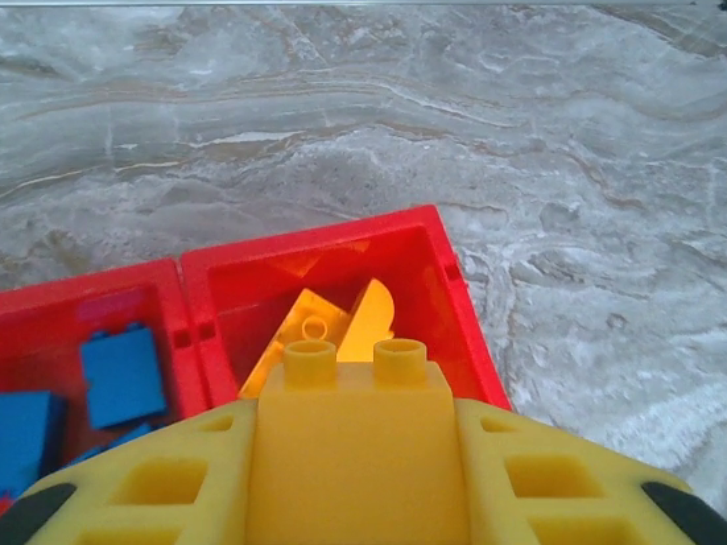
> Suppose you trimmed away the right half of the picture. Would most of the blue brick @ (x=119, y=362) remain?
yes
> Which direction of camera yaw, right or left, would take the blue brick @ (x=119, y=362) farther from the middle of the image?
right
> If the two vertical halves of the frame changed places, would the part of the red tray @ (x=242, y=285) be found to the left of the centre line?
no
